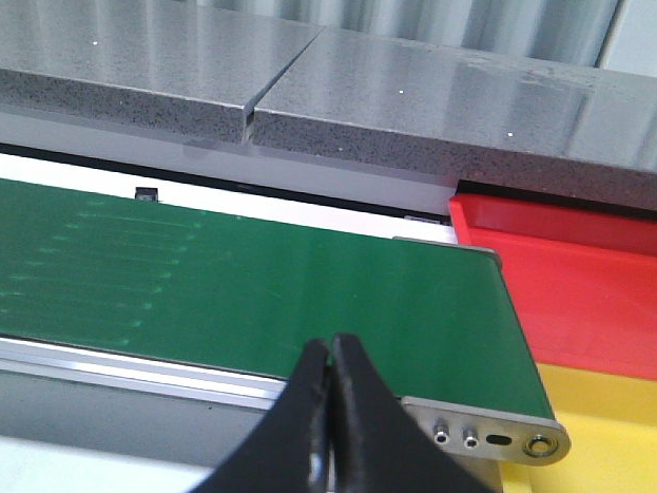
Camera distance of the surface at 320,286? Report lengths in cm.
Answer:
31.4 centimeters
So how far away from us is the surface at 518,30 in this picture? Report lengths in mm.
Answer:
995 millimeters
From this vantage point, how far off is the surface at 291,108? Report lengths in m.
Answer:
0.524 meters
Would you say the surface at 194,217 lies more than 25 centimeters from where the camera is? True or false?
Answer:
true
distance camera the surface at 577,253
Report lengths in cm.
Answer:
53.2 centimeters
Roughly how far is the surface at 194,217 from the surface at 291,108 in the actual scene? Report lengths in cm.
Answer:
20.9 centimeters
